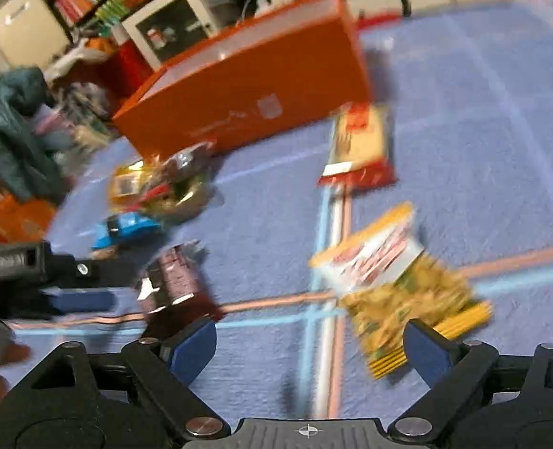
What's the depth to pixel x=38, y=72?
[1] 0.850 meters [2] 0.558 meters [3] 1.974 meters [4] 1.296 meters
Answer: 4
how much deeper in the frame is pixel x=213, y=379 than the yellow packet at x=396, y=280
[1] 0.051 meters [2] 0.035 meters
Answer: 2
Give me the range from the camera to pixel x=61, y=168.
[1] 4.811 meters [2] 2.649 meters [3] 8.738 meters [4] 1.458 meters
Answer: 4
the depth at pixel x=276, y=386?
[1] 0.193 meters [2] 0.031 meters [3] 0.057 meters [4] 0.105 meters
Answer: 1
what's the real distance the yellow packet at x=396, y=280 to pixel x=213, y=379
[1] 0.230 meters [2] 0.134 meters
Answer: 2
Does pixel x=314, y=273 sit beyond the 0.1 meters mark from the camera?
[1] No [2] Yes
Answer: 2
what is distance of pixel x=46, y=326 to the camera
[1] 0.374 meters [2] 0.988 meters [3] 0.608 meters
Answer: 1
